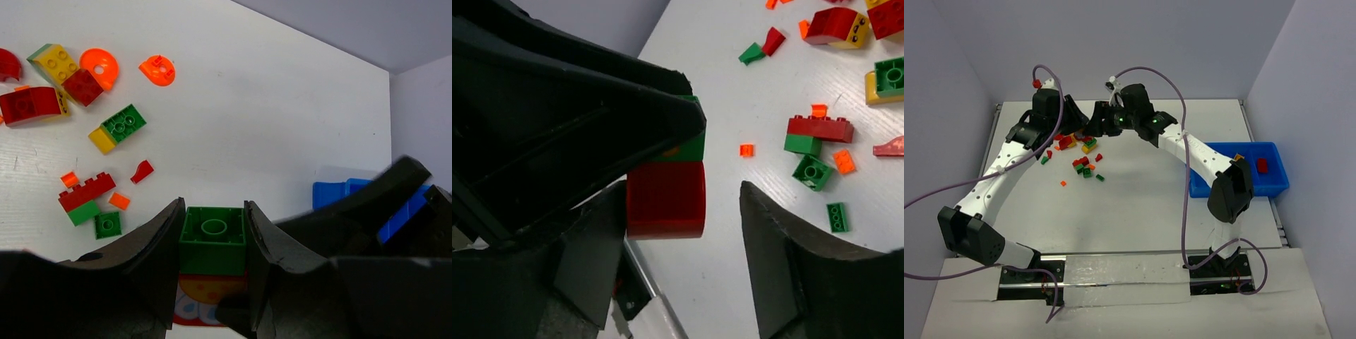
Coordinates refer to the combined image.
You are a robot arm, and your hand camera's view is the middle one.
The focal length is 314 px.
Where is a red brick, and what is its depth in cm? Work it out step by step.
Pixel: (665, 199)
Edges: (627, 200), (705, 200)
Apparent size = 705 - 627 = 78 px
True size ≈ 3.2 cm
Distance from the camera = focal length * true size / apparent size = 314 * 3.2 / 78 = 12.9 cm
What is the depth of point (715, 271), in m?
0.437
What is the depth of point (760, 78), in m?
0.431
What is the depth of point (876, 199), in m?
0.322
